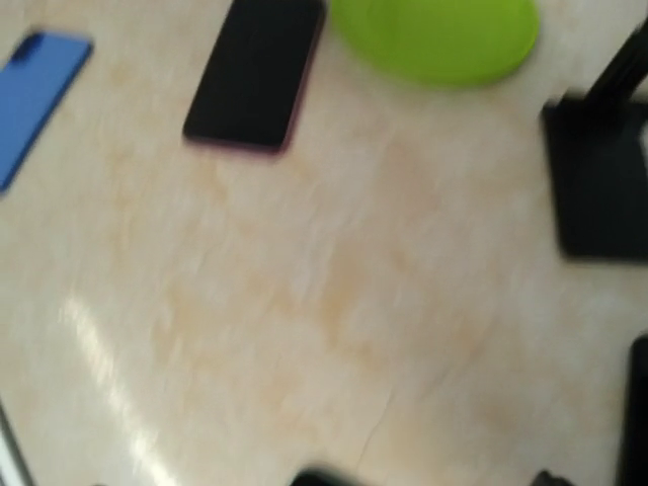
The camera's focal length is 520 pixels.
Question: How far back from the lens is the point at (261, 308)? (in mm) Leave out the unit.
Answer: 290

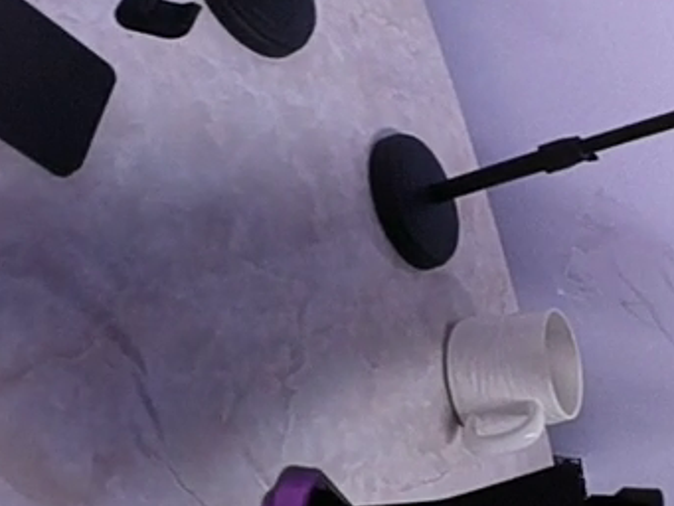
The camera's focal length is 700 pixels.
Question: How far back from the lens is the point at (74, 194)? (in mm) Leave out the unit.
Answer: 307

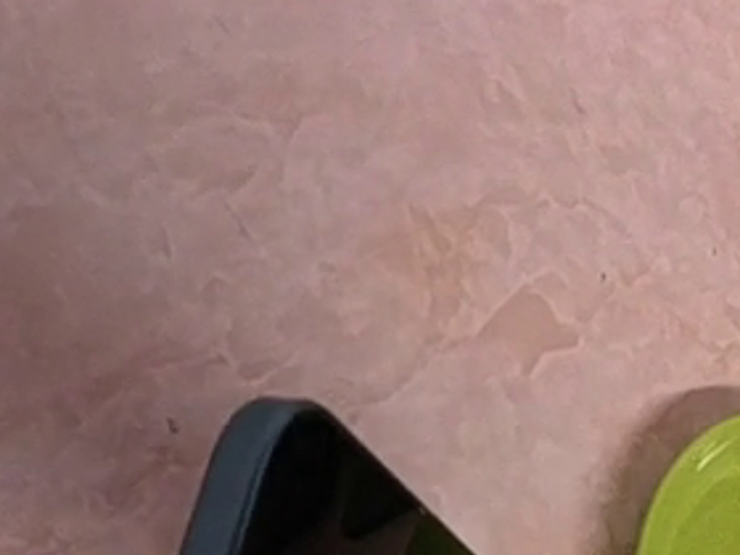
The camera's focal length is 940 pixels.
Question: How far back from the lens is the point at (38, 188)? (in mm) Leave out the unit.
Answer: 303

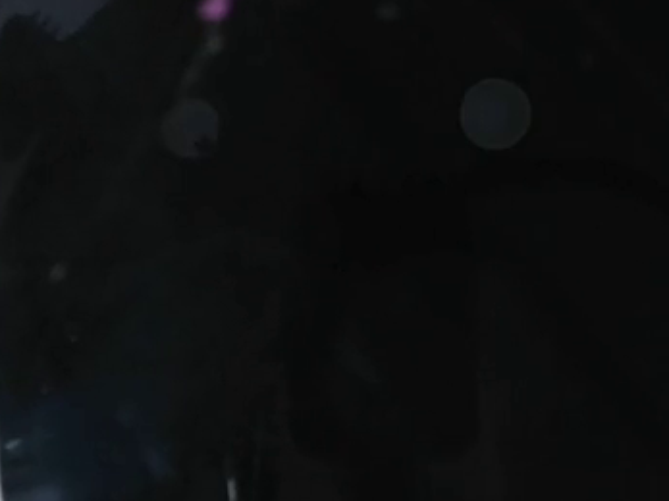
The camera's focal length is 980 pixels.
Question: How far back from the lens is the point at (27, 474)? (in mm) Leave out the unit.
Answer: 88

